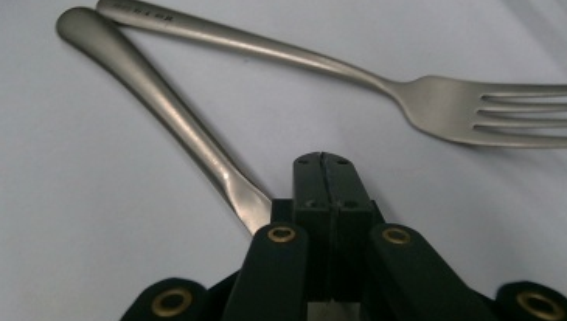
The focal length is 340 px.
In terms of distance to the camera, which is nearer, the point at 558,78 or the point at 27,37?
the point at 558,78

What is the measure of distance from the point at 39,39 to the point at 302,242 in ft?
0.501

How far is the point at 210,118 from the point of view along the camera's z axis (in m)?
0.125

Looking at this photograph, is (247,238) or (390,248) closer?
(390,248)

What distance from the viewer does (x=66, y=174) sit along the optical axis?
0.125 metres

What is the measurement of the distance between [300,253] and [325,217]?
0.012m

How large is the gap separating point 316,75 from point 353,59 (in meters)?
0.015

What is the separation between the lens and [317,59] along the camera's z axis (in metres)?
0.124

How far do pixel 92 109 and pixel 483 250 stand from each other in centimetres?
14.7

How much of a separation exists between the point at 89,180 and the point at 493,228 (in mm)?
137

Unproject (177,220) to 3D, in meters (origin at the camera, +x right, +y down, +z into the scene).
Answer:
(-0.036, 0.020, 0.115)

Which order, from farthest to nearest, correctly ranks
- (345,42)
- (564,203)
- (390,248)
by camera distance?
(345,42) > (564,203) > (390,248)

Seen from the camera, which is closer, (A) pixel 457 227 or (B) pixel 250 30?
(A) pixel 457 227

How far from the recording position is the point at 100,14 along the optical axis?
141 mm

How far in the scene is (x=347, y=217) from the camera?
0.071m

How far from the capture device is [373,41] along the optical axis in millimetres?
127

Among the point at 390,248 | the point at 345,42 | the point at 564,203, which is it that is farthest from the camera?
the point at 345,42

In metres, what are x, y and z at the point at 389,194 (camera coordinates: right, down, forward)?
(0.034, 0.011, 0.109)

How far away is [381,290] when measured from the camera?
0.210 feet

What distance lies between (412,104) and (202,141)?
7.5 cm

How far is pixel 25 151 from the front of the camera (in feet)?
0.425

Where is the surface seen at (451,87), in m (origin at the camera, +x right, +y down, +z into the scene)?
(0.059, -0.026, 0.117)

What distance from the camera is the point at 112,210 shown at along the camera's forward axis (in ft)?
0.389
